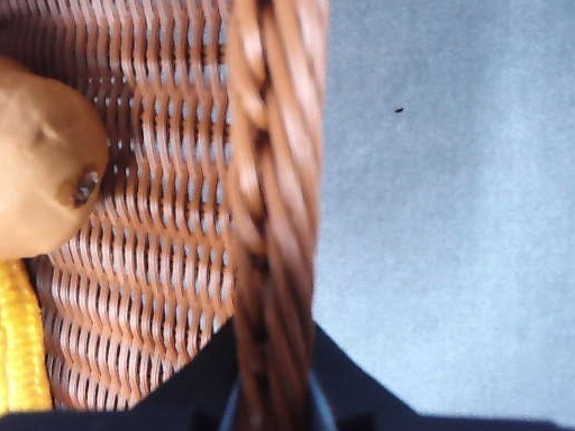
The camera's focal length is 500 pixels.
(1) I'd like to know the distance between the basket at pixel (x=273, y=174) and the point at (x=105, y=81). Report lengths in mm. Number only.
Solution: 129
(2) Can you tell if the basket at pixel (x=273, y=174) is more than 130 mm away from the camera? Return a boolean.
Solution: false
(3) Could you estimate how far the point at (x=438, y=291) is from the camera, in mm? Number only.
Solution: 325
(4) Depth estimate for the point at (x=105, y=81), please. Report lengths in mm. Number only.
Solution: 187
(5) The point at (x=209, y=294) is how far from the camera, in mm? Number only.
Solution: 179
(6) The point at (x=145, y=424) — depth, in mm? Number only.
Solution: 56
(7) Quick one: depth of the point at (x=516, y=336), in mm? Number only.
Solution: 321
